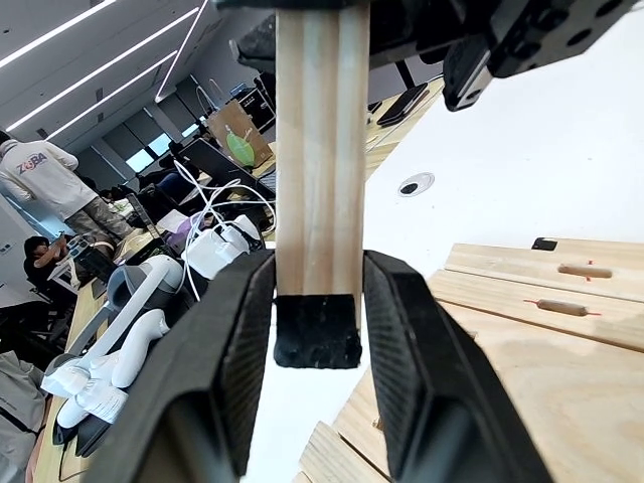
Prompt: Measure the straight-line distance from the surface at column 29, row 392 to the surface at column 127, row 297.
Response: Approximately 44cm.

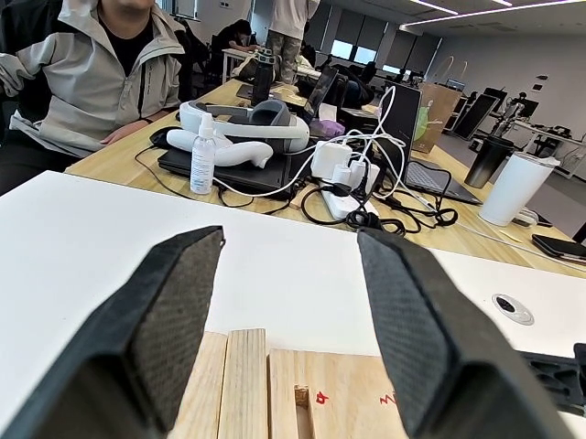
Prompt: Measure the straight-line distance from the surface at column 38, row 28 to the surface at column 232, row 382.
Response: Approximately 101cm.

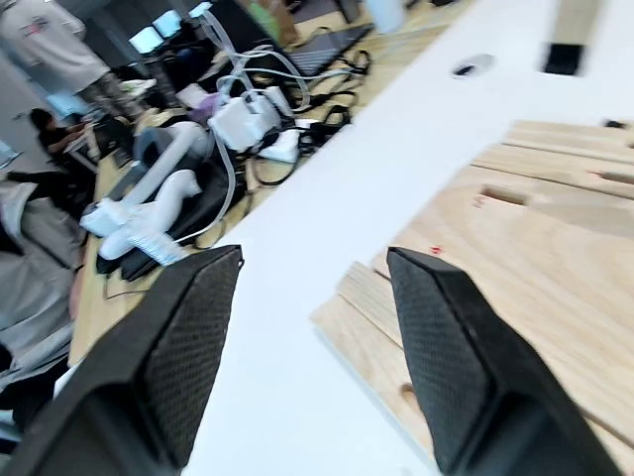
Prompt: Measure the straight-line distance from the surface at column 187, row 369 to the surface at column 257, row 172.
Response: Approximately 53cm.

